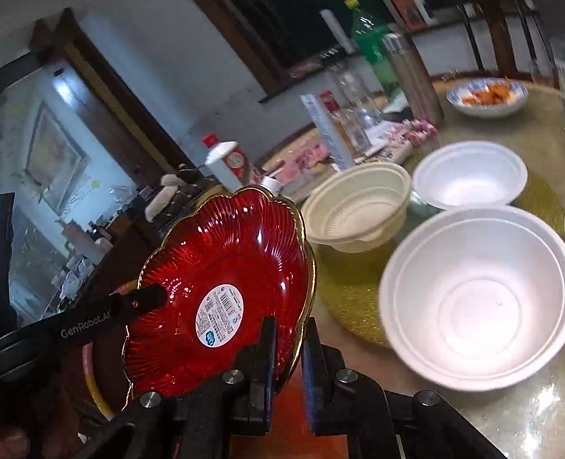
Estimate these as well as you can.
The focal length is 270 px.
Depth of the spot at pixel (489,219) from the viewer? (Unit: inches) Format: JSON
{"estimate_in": 6.6}
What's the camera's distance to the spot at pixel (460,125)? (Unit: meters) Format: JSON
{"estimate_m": 0.402}
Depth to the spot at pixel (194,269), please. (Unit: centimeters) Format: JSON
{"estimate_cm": 19.8}
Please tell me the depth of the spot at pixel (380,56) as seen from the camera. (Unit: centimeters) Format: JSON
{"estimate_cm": 54.8}
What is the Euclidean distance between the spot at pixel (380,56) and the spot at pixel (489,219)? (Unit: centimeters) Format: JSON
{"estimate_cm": 58.2}
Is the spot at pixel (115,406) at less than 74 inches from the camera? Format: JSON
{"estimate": true}
